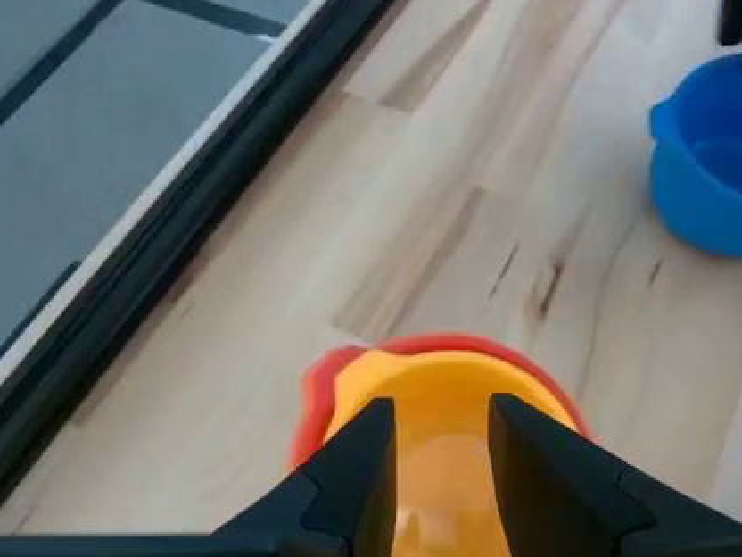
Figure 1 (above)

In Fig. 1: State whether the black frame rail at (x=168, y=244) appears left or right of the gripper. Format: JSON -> {"estimate": "left"}
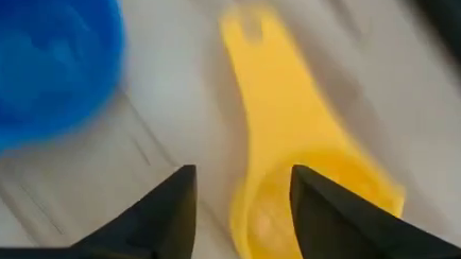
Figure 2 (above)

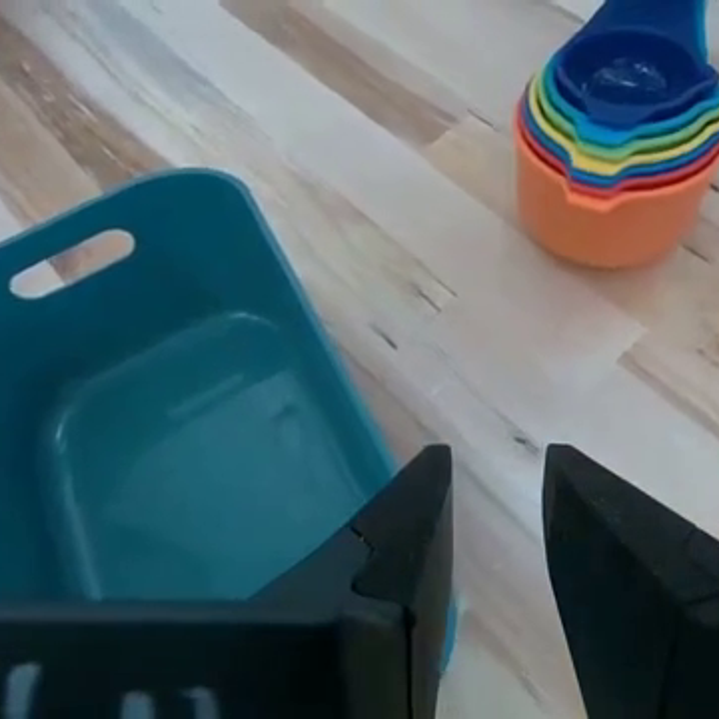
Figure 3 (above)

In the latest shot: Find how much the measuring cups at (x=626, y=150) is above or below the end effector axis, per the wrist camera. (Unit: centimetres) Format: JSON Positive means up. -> {"up_cm": 4.6}
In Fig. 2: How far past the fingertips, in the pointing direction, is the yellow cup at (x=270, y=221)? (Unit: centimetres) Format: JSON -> {"estimate_cm": 4.1}
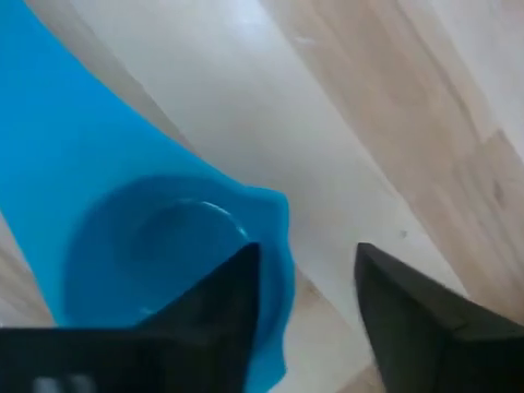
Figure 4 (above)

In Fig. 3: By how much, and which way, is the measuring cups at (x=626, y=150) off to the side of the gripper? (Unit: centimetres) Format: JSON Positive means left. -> {"left_cm": -5.8}
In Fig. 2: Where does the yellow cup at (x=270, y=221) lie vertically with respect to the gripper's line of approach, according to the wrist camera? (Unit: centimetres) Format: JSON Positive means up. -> {"up_cm": -4.6}
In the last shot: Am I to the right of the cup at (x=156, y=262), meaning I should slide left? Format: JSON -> {"estimate": true}
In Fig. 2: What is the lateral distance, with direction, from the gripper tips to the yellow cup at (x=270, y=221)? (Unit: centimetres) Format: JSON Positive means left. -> {"left_cm": -1.8}
